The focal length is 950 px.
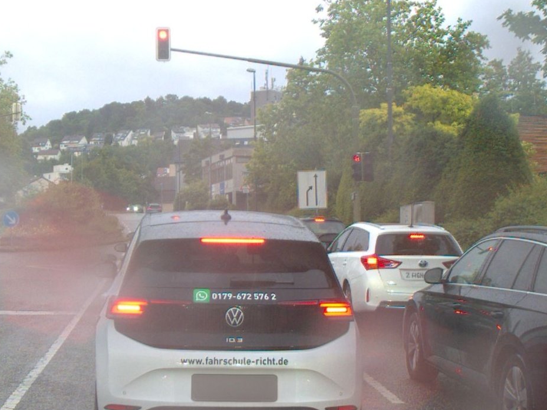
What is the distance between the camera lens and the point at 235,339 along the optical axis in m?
5.77

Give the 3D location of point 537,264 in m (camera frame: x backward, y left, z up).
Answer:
(-6.89, -1.85, -0.40)

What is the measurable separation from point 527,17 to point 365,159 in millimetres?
13551

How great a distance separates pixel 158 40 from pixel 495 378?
23.2 m

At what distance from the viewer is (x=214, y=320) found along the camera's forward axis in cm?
576

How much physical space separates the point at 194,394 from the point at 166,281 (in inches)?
26.8

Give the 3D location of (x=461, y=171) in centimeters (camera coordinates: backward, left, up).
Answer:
(-2713, -520, 88)

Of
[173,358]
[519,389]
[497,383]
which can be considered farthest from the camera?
[497,383]

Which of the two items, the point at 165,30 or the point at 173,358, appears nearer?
the point at 173,358

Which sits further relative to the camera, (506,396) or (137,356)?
(506,396)

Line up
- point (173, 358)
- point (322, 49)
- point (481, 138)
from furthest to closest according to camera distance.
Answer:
1. point (322, 49)
2. point (481, 138)
3. point (173, 358)

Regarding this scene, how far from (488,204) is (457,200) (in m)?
1.10

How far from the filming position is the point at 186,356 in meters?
5.69

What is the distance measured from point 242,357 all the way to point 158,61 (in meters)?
24.2

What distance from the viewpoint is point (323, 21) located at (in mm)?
57369

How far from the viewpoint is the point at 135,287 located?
19.1ft

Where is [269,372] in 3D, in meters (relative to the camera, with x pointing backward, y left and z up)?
(-5.76, 0.02, -0.96)

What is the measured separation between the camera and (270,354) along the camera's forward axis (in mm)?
5728

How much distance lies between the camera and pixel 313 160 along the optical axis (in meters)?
47.1

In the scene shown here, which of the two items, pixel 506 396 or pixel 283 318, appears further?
pixel 506 396

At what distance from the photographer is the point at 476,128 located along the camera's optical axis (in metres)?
27.1

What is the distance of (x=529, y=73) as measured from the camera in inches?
3187

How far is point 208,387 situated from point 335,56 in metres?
56.2
